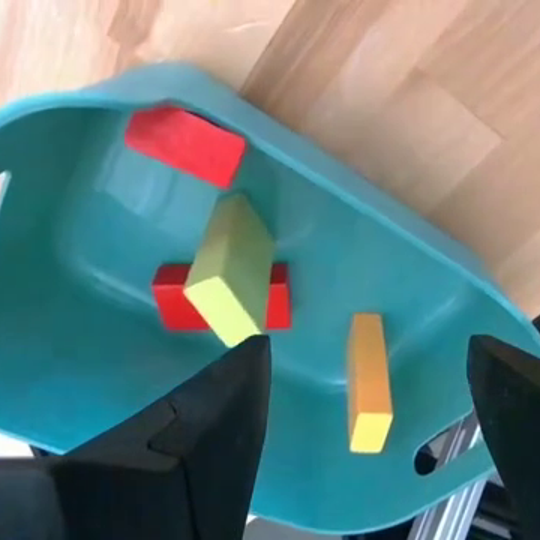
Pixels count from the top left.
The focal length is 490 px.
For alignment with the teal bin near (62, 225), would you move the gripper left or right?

left

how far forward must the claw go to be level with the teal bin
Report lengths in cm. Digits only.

10.9

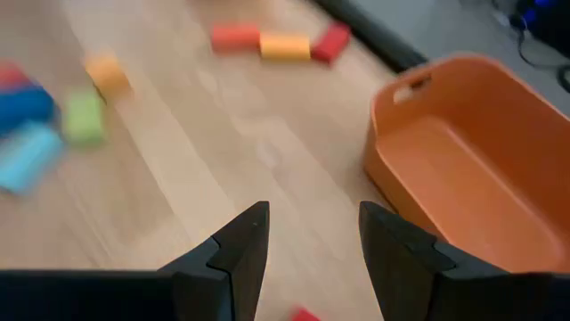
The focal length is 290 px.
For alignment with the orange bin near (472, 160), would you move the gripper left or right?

right

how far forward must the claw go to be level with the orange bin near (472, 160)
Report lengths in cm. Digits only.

18.2

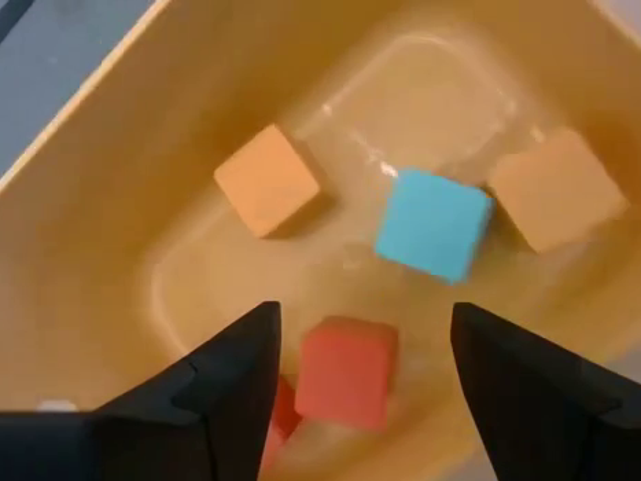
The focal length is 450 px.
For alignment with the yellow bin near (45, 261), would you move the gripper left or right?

left

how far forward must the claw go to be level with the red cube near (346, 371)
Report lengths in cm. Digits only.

2.8

